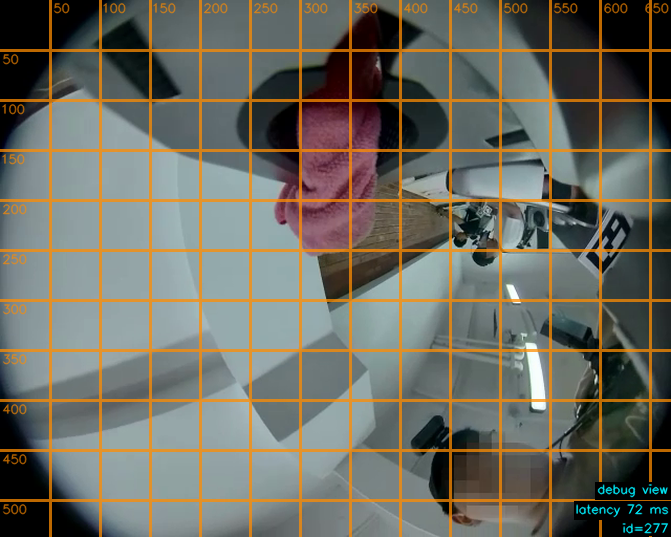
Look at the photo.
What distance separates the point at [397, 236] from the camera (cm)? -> 140.5cm
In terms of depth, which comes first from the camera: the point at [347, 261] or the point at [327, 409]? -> the point at [327, 409]
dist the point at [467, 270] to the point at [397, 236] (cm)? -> 383.8cm
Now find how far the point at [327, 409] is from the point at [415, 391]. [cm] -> 181.7cm
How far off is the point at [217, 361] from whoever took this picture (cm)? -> 47.3cm
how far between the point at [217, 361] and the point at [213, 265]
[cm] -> 41.1cm
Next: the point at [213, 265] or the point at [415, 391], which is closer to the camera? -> the point at [213, 265]
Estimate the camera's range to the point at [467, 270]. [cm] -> 369.0cm
